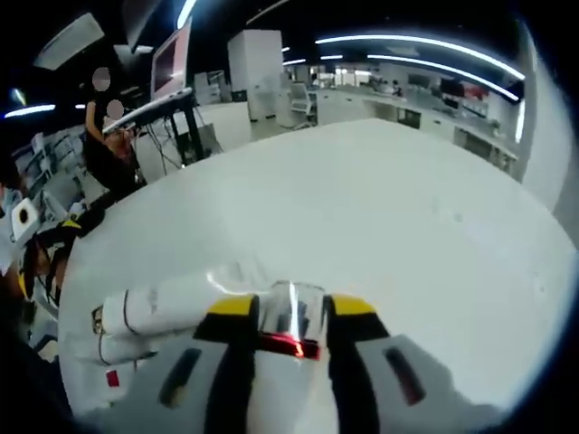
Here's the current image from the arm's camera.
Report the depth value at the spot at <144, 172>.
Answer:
I'd say 1349 mm.
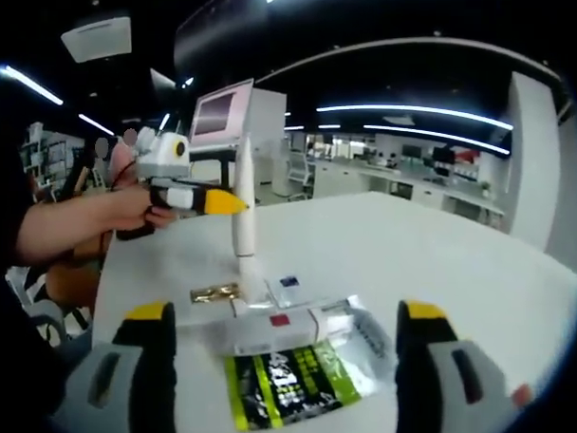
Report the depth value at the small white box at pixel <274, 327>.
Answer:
I'd say 140 mm.
